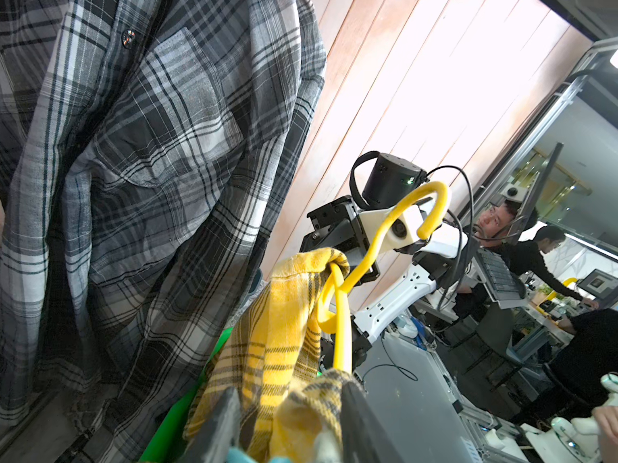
Q1. Depth estimate for point column 98, row 401, please.
1. 21.9 cm
2. 36.1 cm
A1. 2

Q2. What distance separates point column 257, row 386 from the camera?
1. 7.7 cm
2. 12.5 cm
A2. 2

Q3. Depth-wise, point column 390, row 295 or point column 249, row 204: which comes first?
1. point column 390, row 295
2. point column 249, row 204
A3. 2

Q4. Can you tell how far point column 188, row 20 is from the camera?
1. 21.9 cm
2. 13.1 cm
3. 36.7 cm
4. 7.8 cm
A4. 1

Q5. Pick the farther one: point column 119, row 265 or point column 35, row 15.
1. point column 119, row 265
2. point column 35, row 15
A5. 1

